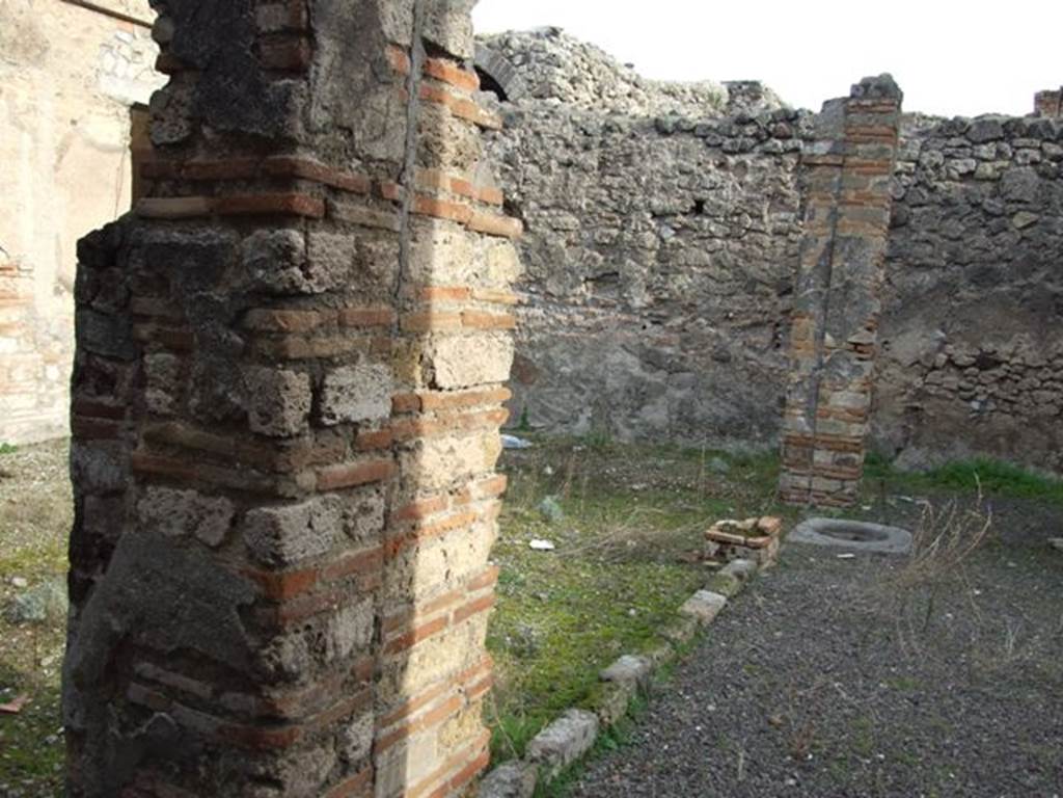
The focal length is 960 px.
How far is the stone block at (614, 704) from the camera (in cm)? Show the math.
Edge pixels: (608, 684), (608, 725)
Real span ~ 16.6 cm
Apparent span = 725 - 684 = 41 px
Distance from the camera = focal length * real span / apparent span = 960 * 16.6 / 41 = 388.7 cm
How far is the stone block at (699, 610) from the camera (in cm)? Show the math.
Edge pixels: (678, 611), (727, 600)
Real span ~ 26.7 cm
Apparent span = sqrt((727 - 678)**2 + (611 - 600)**2) = 50 px
Distance from the camera = focal length * real span / apparent span = 960 * 26.7 / 50 = 512.6 cm
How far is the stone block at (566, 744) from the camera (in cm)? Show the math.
Edge pixels: (534, 765), (597, 715)
Real span ~ 28.8 cm
Apparent span = sqrt((597 - 534)**2 + (765 - 715)**2) = 80 px
Distance from the camera = focal length * real span / apparent span = 960 * 28.8 / 80 = 345.6 cm
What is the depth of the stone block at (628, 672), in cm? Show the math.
Edge pixels: (601, 670), (650, 674)
Real span ~ 20.8 cm
Apparent span = sqrt((650 - 601)**2 + (674 - 670)**2) = 49 px
Distance from the camera = focal length * real span / apparent span = 960 * 20.8 / 49 = 407.5 cm
